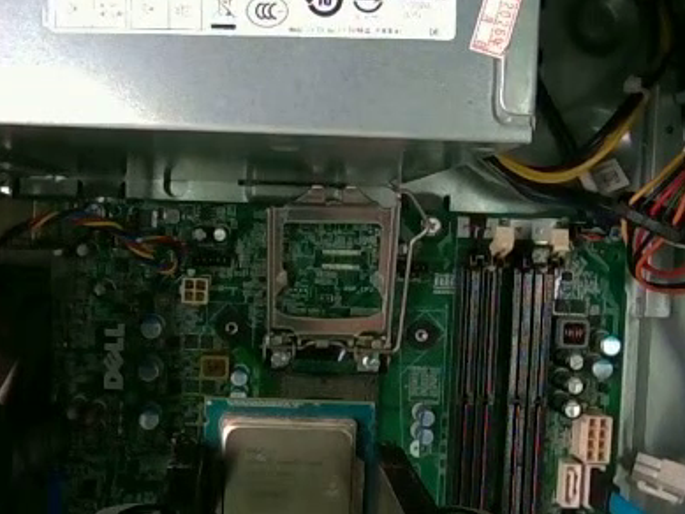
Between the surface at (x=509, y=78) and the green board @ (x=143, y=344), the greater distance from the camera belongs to the green board @ (x=143, y=344).
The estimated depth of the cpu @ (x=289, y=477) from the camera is 15.7 centimetres.
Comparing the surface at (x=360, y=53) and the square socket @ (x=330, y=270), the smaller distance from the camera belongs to the surface at (x=360, y=53).
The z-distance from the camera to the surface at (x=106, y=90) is 12.9 centimetres.
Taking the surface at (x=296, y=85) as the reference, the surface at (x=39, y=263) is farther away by 11.1 centimetres.
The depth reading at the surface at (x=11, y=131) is 14.0 centimetres.
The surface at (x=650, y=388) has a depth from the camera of 30.9 centimetres.
